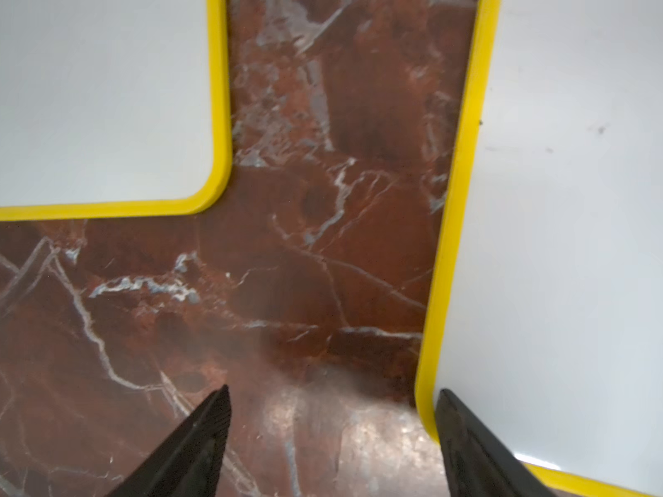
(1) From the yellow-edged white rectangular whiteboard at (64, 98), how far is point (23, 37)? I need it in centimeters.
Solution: 3.1
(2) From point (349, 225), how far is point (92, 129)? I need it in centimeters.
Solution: 11.4
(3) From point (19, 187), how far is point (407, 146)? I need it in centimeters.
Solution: 16.9
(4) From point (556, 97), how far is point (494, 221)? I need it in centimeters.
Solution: 4.0
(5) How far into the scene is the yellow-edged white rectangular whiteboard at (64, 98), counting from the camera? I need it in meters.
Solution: 0.117
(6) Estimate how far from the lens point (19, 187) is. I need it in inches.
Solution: 4.9
